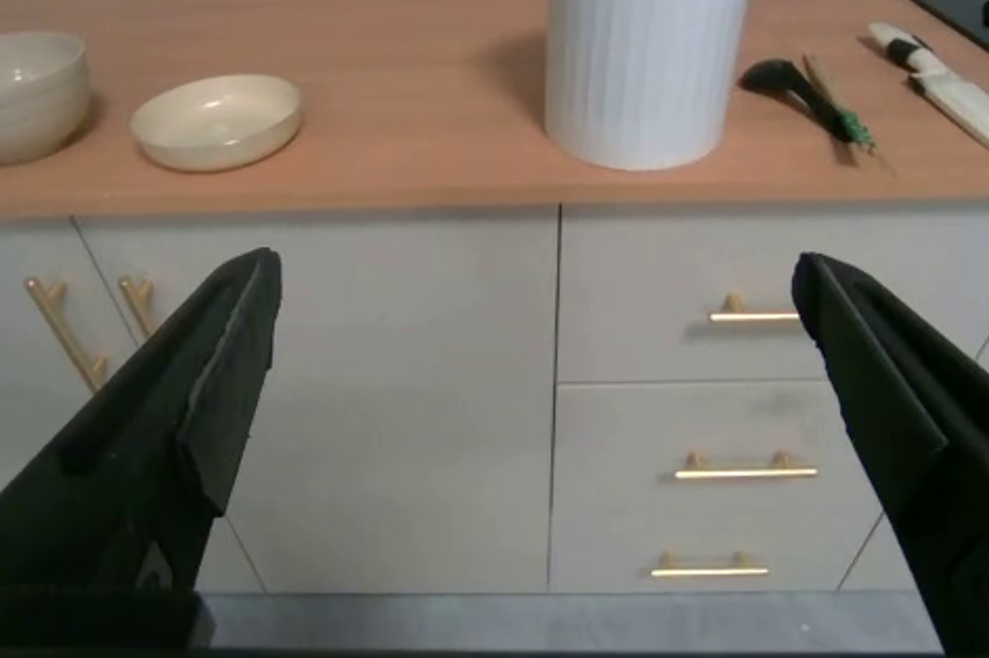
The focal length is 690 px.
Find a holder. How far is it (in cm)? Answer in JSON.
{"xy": [650, 34], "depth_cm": 42.3}
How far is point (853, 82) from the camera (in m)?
0.592
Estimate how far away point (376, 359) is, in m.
0.610
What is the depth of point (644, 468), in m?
0.712
